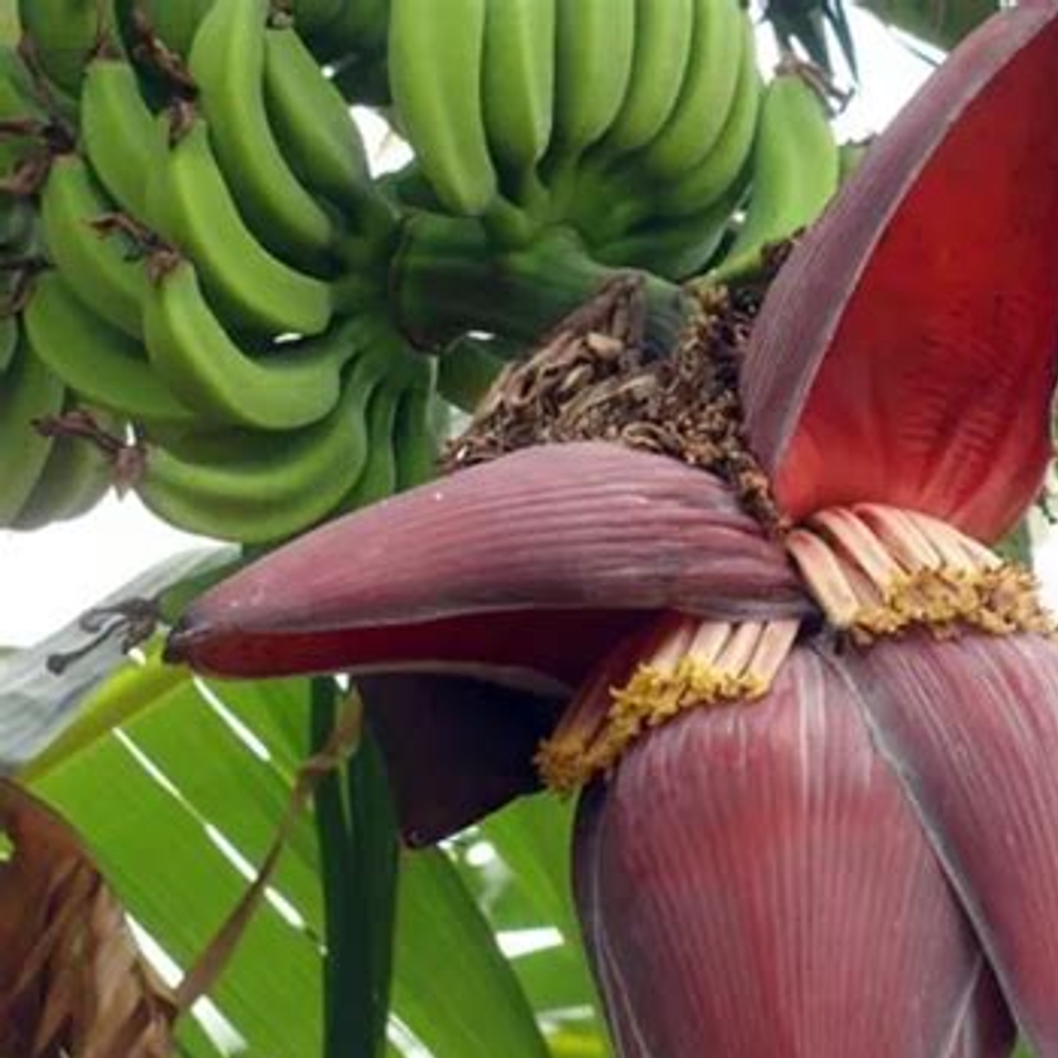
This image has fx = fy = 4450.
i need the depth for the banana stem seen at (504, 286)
It's 1.87 meters away.
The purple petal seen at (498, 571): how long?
It's 0.20 meters long.
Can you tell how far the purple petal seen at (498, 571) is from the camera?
The purple petal seen at (498, 571) sits about 1.51 meters away.
